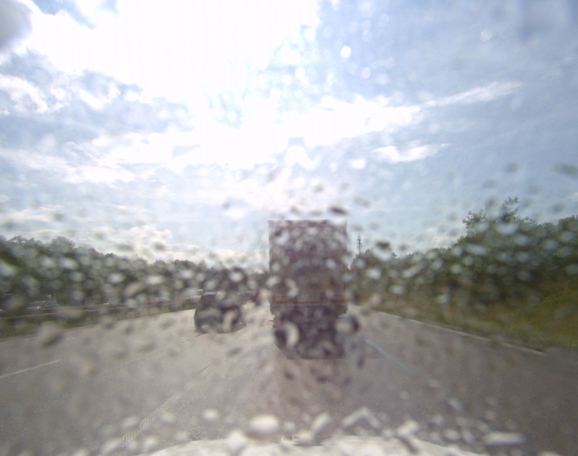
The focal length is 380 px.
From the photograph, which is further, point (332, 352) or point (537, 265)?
point (537, 265)

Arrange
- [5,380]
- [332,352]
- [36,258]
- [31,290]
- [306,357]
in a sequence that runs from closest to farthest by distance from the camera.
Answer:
[5,380] → [306,357] → [332,352] → [31,290] → [36,258]

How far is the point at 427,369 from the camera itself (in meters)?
6.96

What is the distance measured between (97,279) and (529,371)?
76.5 meters

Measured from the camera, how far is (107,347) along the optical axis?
10.5 m

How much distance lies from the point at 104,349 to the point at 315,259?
6.70 meters

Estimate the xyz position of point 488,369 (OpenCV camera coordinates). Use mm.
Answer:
(3733, 2590, 6785)

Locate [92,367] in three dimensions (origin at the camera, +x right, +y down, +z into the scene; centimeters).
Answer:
(-396, 277, 749)

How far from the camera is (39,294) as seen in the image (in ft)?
205

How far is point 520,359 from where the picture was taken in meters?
7.84

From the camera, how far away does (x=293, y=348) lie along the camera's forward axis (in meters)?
9.74

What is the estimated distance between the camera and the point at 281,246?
12584 mm

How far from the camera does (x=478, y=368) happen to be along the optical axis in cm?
690

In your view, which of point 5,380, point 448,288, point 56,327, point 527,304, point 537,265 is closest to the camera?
point 5,380

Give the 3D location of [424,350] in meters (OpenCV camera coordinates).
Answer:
(3.38, 3.01, 9.15)

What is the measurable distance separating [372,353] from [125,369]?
17.9 ft

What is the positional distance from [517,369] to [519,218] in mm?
27496

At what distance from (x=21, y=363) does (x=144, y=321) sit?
1298cm

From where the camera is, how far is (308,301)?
40.7 ft

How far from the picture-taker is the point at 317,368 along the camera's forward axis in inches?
285

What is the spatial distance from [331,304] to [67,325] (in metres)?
12.3

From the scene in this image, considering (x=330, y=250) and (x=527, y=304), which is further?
(x=527, y=304)

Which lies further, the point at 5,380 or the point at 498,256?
the point at 498,256
